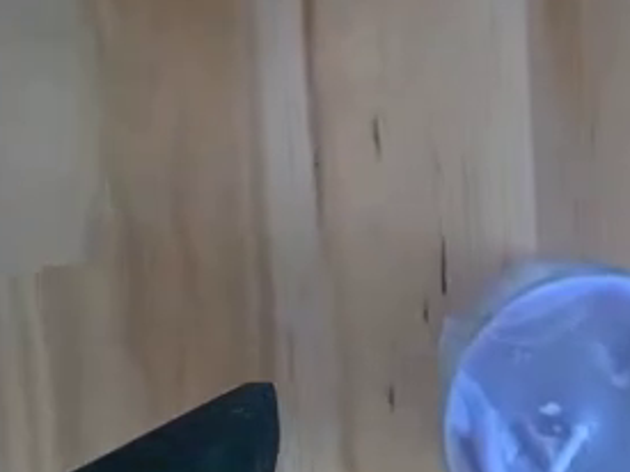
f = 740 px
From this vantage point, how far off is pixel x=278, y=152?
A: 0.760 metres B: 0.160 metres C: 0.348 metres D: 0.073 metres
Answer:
B
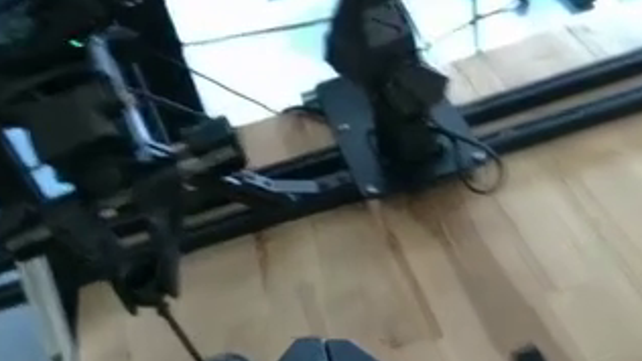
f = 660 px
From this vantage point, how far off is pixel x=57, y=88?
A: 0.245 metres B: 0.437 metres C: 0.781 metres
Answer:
B
